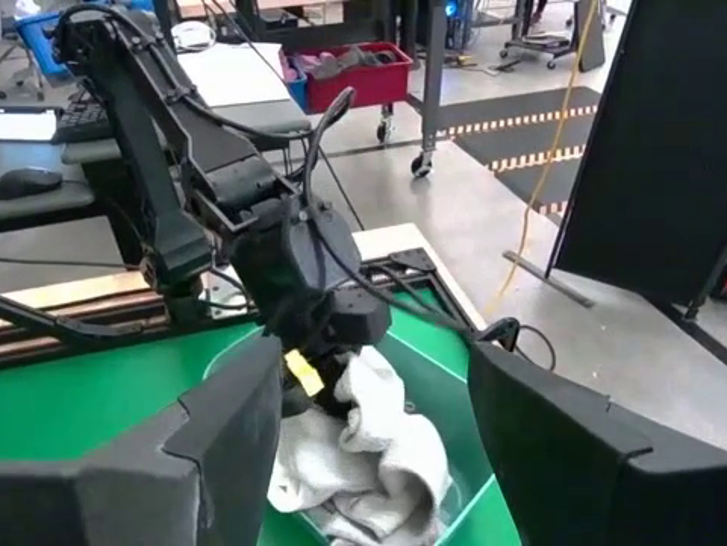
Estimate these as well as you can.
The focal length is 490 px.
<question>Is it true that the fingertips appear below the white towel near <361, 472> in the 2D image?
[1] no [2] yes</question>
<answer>[1] no</answer>
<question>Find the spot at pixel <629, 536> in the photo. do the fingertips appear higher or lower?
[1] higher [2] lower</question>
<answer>[1] higher</answer>
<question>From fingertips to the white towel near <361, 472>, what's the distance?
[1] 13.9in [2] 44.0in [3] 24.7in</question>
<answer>[1] 13.9in</answer>
